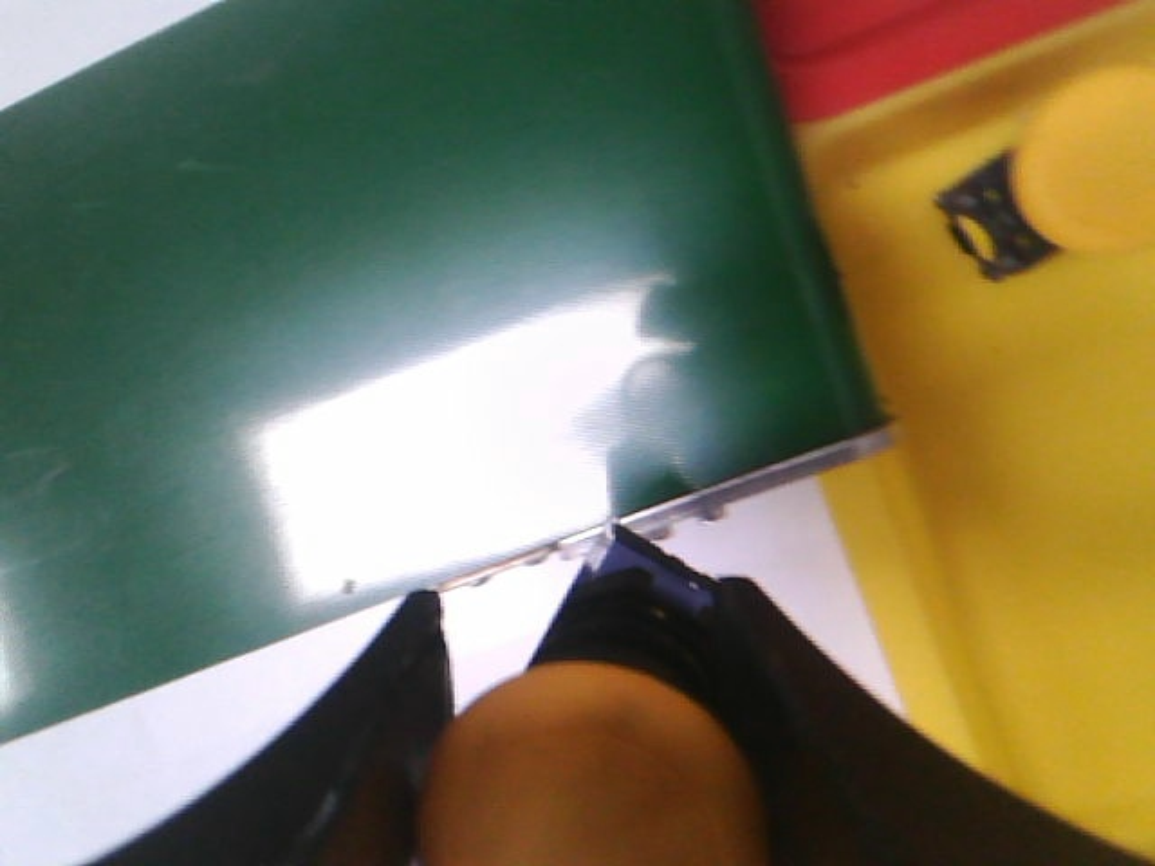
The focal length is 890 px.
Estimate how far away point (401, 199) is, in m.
0.21
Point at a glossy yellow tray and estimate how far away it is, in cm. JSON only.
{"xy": [1000, 536], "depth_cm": 25.6}
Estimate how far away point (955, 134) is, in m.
0.25
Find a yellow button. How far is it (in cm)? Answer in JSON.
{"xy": [1085, 157], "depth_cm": 17.8}
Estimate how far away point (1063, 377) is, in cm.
25.0
